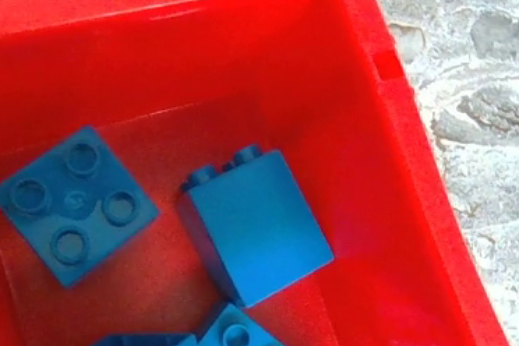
A grasp on the blue brick at column 74, row 201 requires a jaw opening of about 3.0 cm.
